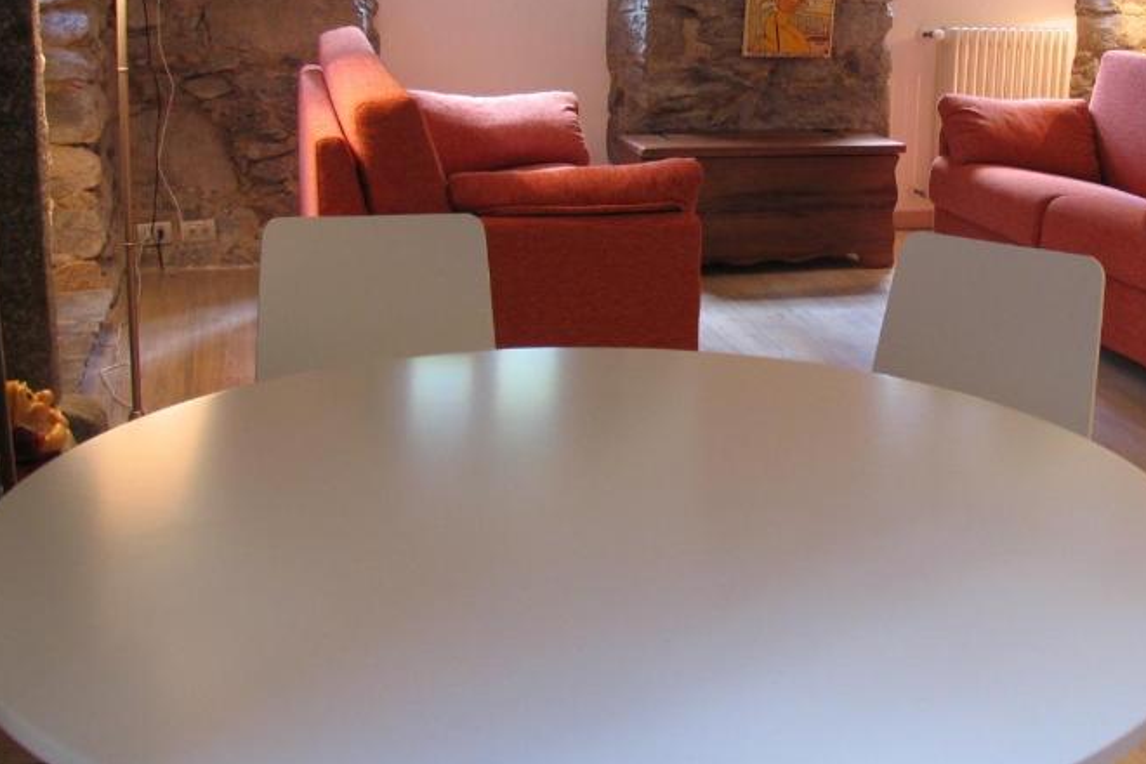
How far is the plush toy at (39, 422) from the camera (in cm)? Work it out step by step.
Endpoints: (21, 380), (21, 465)
Actual size ~ 15.4 cm
Size in pixels = 465 - 380 = 85 px
Focal length ~ 1590 px
Depth = focal length * actual size / size in pixels = 1590 * 15.4 / 85 = 288.1 cm
